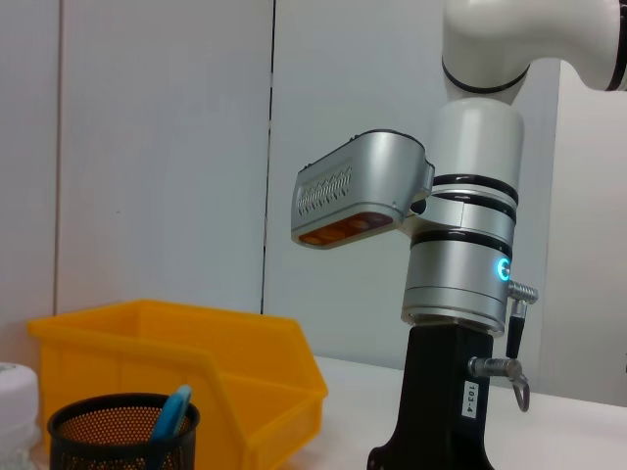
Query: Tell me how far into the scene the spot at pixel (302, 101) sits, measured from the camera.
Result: Depth: 34.7 in.
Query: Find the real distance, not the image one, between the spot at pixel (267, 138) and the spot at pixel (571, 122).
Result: Straight line: 63.6 in.
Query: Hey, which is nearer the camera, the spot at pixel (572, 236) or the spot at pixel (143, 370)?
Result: The spot at pixel (143, 370) is closer.
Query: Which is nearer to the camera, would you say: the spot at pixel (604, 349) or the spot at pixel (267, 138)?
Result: The spot at pixel (267, 138) is nearer the lens.
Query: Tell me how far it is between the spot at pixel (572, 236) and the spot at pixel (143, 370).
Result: Roughly 80.1 in.
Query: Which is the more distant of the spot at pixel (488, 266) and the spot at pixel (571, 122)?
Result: My answer is the spot at pixel (571, 122).
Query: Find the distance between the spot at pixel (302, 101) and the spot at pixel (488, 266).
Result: Roughly 22.8 in.
